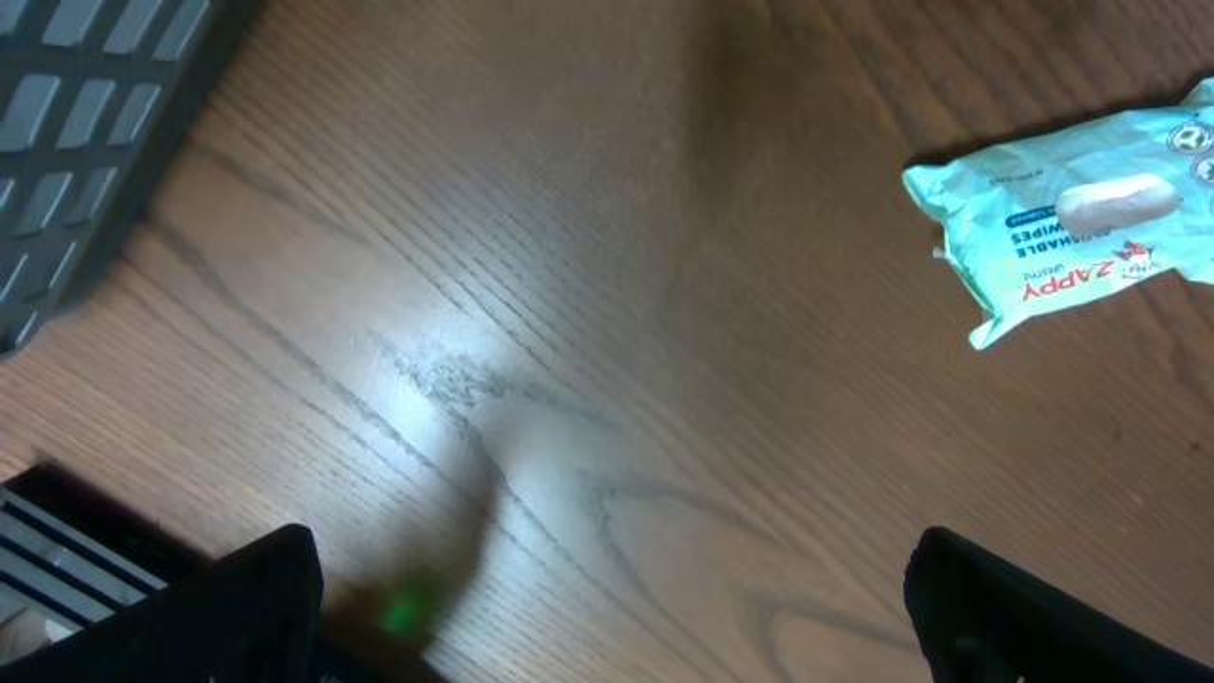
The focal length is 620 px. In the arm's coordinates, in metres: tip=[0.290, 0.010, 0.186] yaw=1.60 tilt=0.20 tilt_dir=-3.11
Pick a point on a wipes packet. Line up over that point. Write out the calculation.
Wipes packet: at (1072, 209)
Going straight down, the gripper lands at: (609, 307)
Offset right in the picture ~ 0.181 m
Offset up in the picture ~ 0.049 m
Picture right, in the arm's axes = (cos(yaw), sin(yaw)) = (cos(1.60), sin(1.60)) = (-0.029, 1.000)
Picture up, in the arm's axes = (-sin(yaw), cos(yaw)) = (-1.000, -0.029)
Move = offset right * picture right + offset up * picture up = 0.181 * (-0.029, 1.000) + 0.049 * (-1.000, -0.029) = (-0.054, 0.180) m
Goal = tip + move = (0.290, 0.010) + (-0.054, 0.180) = (0.236, 0.190) m
Distance to move = sqrt((-0.054)**2 + 0.180**2) = 0.188 m
Lined up before moving (within 0.02 m)? 0.188 >= 0.02, so no
